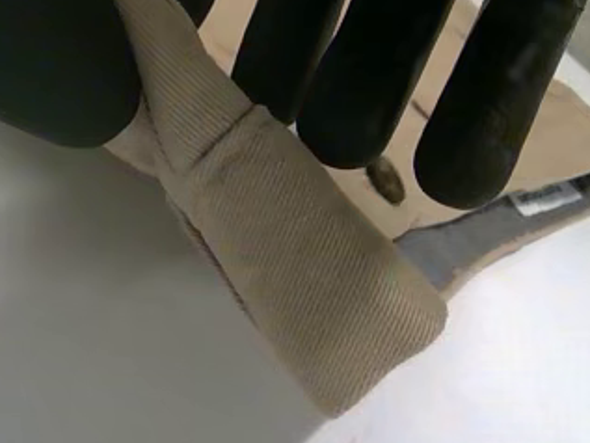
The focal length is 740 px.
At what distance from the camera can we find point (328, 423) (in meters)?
0.19

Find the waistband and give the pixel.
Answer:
(291, 241)

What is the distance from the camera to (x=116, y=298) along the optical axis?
0.18m

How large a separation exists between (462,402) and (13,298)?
0.14m

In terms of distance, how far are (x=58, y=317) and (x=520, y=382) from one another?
0.16 meters

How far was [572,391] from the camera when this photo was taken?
0.27 metres

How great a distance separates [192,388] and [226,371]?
0.01 m

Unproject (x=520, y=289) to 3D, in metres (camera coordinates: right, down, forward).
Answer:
(0.089, 0.027, 0.300)

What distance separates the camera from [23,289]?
164 mm

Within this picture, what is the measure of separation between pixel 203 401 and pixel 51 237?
2.14 inches

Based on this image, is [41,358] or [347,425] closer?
[41,358]

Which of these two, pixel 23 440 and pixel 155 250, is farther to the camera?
pixel 155 250

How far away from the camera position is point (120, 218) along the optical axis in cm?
19.5

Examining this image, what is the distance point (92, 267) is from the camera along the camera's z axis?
0.18m

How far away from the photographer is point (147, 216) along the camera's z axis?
7.92 inches

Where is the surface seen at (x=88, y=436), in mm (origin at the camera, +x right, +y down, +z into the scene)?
(-43, 45, 151)

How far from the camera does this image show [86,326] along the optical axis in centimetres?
16.7
